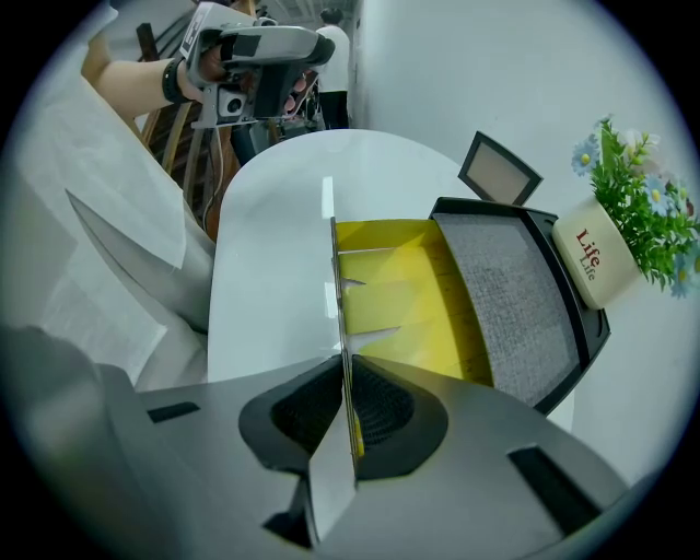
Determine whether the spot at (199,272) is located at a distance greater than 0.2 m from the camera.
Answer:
Yes
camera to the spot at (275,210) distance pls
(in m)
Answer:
0.246 m
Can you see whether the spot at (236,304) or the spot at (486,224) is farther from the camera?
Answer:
The spot at (236,304)
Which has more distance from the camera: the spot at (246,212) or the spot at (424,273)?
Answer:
The spot at (246,212)
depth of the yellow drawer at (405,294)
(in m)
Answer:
0.161 m
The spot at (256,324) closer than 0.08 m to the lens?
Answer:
No
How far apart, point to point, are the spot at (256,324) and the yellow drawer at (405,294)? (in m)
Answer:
0.165 m
